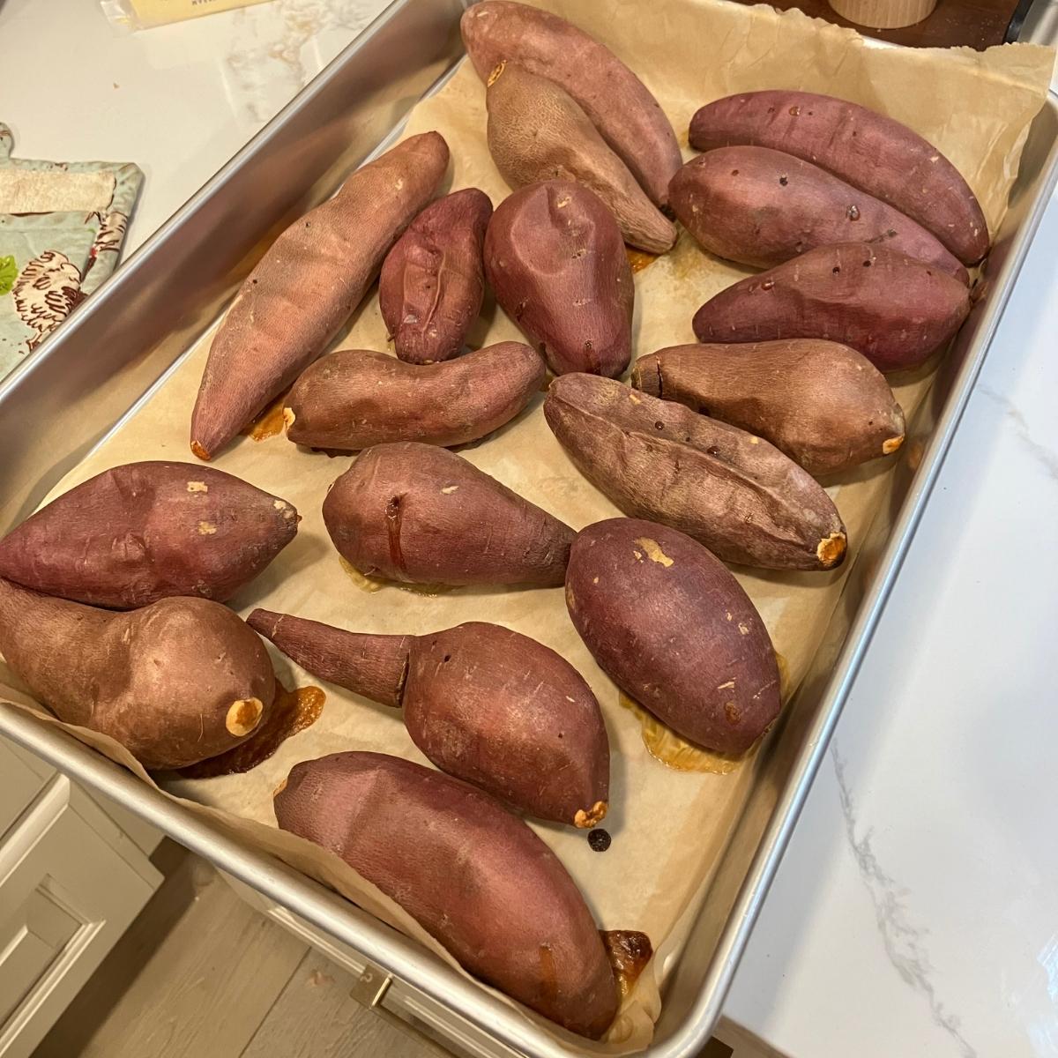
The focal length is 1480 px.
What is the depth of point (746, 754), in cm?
68.8
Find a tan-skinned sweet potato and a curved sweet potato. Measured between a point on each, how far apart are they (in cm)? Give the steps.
Tan-skinned sweet potato: at (473, 708), depth ~ 66.3 cm
Curved sweet potato: at (459, 879), depth ~ 62.5 cm
Offset in the image plane ~ 6.8 cm
Depth offset = 66.3 - 62.5 = 3.8 cm
Distance = sqrt(offset in the image plane**2 + depth offset**2) = sqrt(6.8**2 + 3.8**2) = 7.8 cm
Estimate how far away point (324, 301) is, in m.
0.838
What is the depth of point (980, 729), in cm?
68.8
